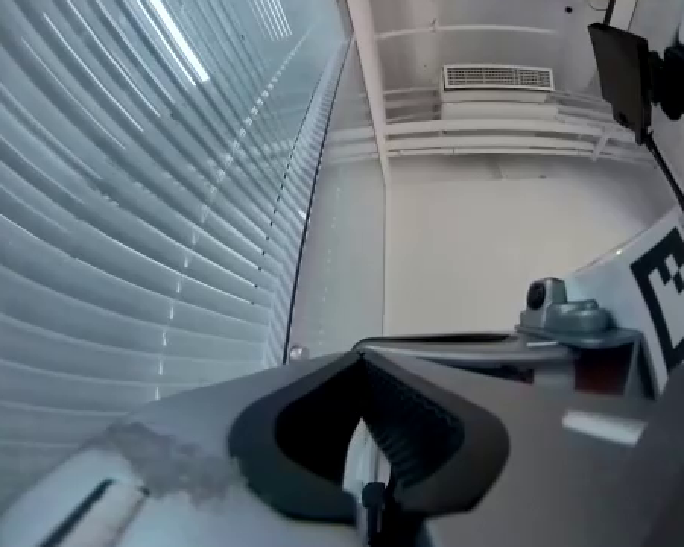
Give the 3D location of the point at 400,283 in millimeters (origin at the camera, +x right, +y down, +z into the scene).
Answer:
(415, 76, 1617)

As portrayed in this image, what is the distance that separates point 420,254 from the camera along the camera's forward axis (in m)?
1.649

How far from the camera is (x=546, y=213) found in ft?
5.094

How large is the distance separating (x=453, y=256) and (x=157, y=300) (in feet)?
5.753

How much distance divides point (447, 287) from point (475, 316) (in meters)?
0.278

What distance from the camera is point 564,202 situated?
1535 millimetres

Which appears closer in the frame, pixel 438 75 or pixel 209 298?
pixel 209 298

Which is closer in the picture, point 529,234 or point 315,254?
point 315,254

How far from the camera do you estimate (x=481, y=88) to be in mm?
1176

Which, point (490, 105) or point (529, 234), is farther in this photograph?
point (529, 234)

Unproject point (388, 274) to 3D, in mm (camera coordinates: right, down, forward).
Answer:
(334, 10, 1647)

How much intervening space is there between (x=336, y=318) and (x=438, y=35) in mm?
2174

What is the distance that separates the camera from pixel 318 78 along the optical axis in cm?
40.8

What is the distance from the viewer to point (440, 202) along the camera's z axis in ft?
5.722

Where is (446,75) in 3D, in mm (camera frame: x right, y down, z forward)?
(726, -1351, 1129)

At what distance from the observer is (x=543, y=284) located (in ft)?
0.351

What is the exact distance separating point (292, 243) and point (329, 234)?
168 millimetres

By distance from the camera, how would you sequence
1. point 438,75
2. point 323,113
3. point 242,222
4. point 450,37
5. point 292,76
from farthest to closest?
point 438,75 > point 450,37 > point 323,113 > point 292,76 > point 242,222

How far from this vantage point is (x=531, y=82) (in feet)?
3.409

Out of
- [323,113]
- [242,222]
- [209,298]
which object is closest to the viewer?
[209,298]

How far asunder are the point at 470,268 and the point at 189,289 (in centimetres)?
174.6

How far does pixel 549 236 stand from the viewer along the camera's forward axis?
149.3 cm

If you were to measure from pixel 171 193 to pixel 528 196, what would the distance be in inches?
95.04
